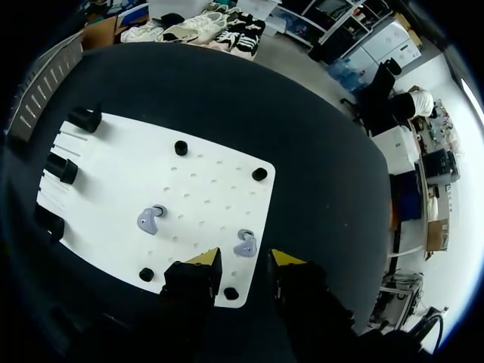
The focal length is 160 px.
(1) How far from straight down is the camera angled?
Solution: 22 deg
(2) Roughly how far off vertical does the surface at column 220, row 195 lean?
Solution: 89 deg
